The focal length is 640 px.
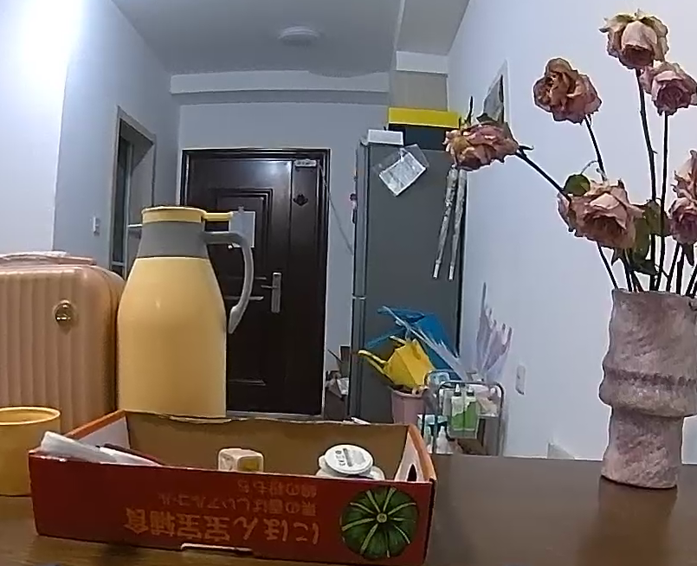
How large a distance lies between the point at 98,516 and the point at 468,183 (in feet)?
9.783

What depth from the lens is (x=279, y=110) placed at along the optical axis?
16.834 feet

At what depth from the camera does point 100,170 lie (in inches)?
138.10

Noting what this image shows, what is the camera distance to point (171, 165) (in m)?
4.949

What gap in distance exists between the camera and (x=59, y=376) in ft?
2.407

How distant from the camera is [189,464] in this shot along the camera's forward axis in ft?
2.264

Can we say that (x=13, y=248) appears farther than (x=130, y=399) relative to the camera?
Yes

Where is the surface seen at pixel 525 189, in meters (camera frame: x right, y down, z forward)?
(0.621, -0.348, 2.216)

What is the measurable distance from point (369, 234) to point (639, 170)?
218.0 cm

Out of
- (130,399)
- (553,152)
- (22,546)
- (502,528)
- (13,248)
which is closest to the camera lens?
(22,546)

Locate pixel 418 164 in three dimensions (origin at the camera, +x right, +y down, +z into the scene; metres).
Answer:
(0.376, -0.642, 3.402)

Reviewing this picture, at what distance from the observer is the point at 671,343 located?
2.338 ft

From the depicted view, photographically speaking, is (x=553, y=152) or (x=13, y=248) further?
(x=13, y=248)

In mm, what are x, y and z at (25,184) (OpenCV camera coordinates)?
(-1562, -549, 2892)

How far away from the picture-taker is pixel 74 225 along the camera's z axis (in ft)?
10.385

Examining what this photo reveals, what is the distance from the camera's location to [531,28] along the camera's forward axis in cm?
206.2

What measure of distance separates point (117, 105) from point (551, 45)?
2.797 metres

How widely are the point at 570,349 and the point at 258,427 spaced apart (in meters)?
1.224

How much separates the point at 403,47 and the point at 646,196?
3.086 metres

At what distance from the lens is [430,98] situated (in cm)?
406.1

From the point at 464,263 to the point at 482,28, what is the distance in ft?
3.962

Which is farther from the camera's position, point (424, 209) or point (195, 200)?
point (195, 200)

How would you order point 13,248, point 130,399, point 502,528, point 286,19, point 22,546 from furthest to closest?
point 286,19 > point 13,248 > point 130,399 > point 502,528 > point 22,546
